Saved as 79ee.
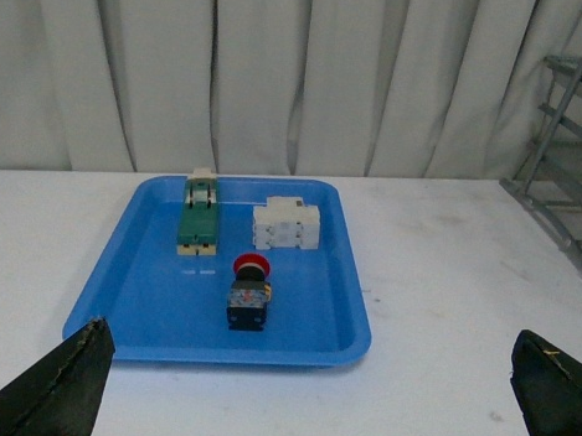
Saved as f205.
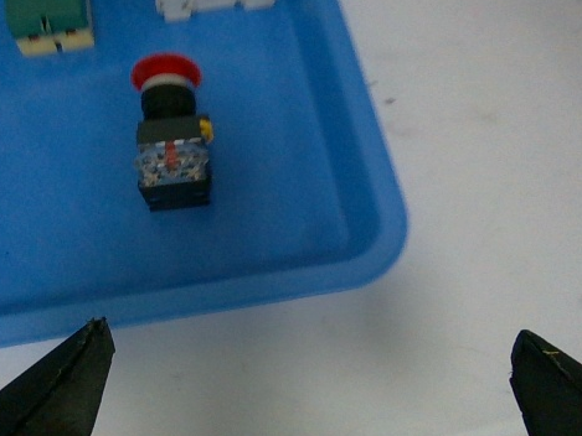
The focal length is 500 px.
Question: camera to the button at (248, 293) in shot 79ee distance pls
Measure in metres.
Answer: 0.470 m

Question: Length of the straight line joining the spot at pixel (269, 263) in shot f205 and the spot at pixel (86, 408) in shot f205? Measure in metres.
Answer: 0.186 m

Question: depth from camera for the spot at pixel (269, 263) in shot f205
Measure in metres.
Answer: 0.271 m

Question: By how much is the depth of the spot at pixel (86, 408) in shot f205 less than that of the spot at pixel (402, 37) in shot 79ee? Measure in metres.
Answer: 0.544 m

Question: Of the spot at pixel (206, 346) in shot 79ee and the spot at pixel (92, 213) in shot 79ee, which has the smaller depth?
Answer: the spot at pixel (206, 346) in shot 79ee

